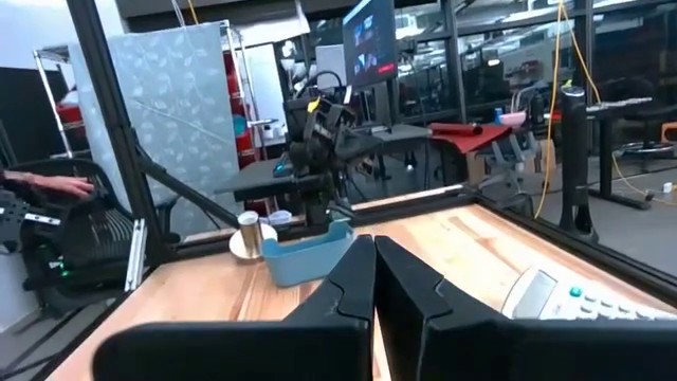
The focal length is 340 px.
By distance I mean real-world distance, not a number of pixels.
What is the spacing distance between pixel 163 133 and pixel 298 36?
1.862 m

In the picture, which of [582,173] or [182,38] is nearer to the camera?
[182,38]

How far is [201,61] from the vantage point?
2.109 metres

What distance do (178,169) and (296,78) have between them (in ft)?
5.591

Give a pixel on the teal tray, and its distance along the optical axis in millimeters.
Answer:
[307,254], 540 millimeters

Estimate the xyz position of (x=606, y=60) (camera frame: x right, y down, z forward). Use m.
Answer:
(2.812, -1.401, 3.670)

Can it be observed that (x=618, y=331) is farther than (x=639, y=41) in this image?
No

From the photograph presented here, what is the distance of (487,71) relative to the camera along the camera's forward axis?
3.770 meters

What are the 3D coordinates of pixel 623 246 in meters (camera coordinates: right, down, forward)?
(1.774, 0.354, 2.174)

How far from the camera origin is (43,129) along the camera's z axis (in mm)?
2326

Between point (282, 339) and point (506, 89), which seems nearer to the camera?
point (282, 339)

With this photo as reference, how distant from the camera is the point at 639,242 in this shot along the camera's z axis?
2.169 m

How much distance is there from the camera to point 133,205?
0.709 metres

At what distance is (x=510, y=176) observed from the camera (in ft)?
11.303

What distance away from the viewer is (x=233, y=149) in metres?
2.250

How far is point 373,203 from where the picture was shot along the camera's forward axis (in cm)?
90.4

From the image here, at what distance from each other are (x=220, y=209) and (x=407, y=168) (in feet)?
10.174

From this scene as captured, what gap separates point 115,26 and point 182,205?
5.949 ft
